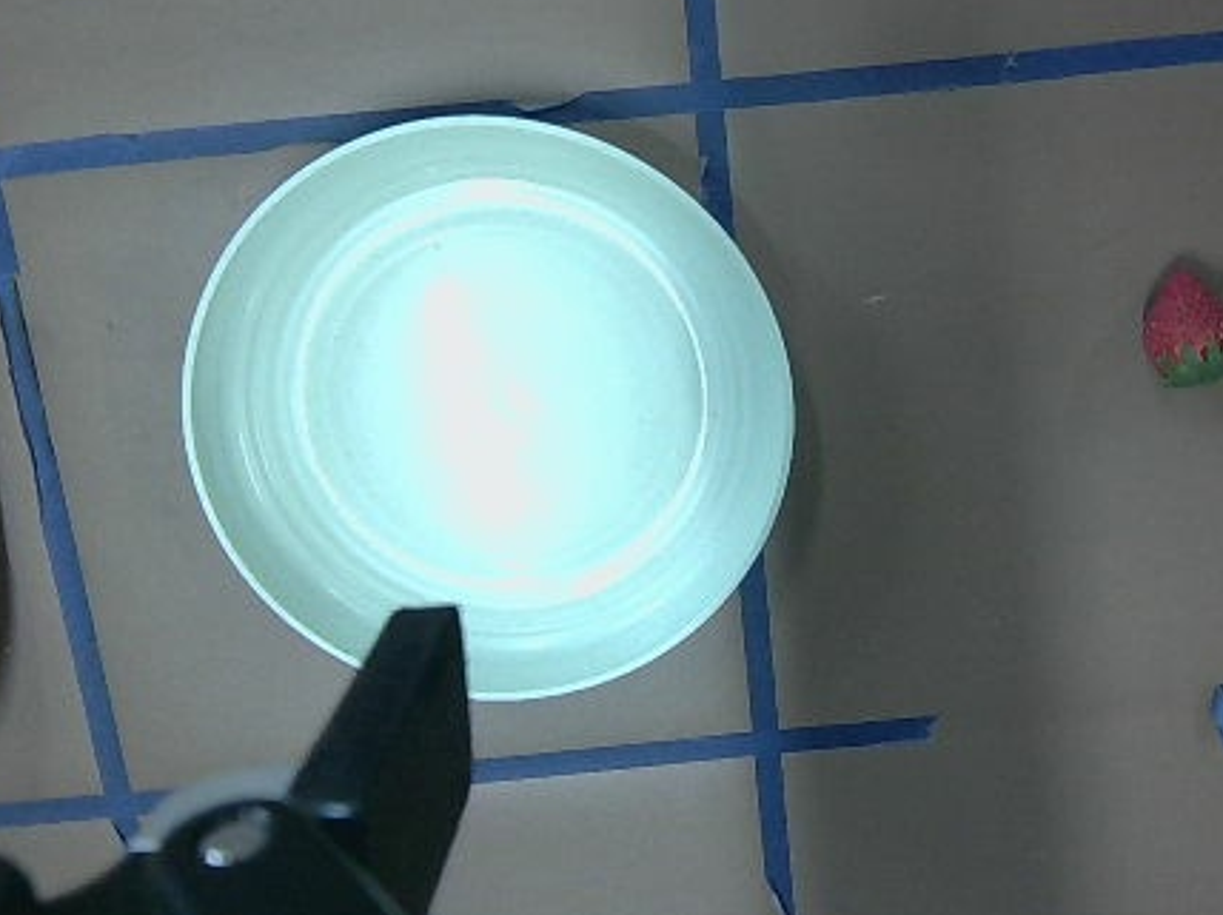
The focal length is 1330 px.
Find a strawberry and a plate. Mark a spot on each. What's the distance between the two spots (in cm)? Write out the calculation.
Strawberry: at (1190, 326), depth ≈ 44.1 cm
Plate: at (488, 389), depth ≈ 45.4 cm
Difference across the image ≈ 23.6 cm
Depth difference = 45.4 - 44.1 = 1.3 cm
Straight-line distance = √(difference across the image² + depth difference²) = √(23.6² + 1.3²) = 23.6 cm
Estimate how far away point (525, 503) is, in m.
0.463
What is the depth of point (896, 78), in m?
0.440
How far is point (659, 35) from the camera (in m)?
0.434
